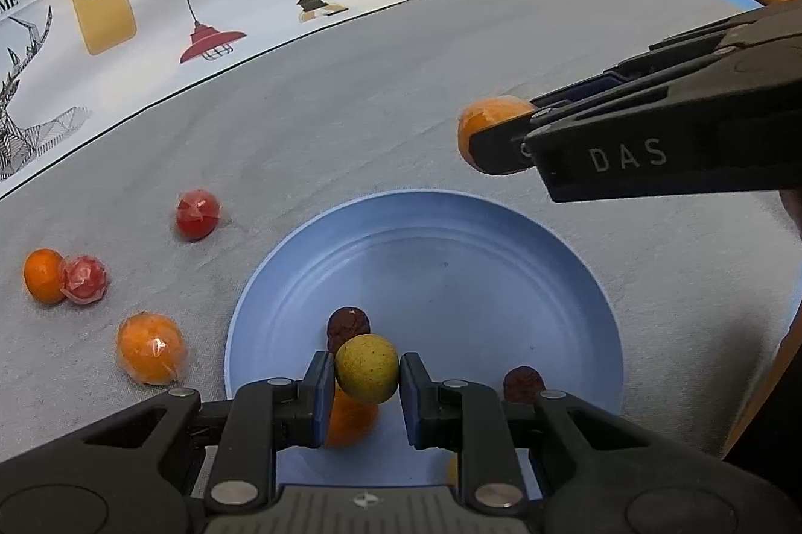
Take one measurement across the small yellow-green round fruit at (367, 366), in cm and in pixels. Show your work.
Real span ≈ 2.3 cm
Edges: (367, 334), (367, 404)
Span in the image = 404 - 334 = 70 px
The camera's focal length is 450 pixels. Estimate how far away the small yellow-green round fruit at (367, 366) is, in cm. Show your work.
Depth = focal length * real span / span in the image = 450 * 2.3 / 70 = 14.8 cm
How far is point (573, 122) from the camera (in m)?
0.095
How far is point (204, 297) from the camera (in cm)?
26.5
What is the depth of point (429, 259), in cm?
26.9
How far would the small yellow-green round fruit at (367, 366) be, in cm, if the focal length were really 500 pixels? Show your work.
Depth = focal length * real span / span in the image = 500 * 2.3 / 70 = 16.4 cm
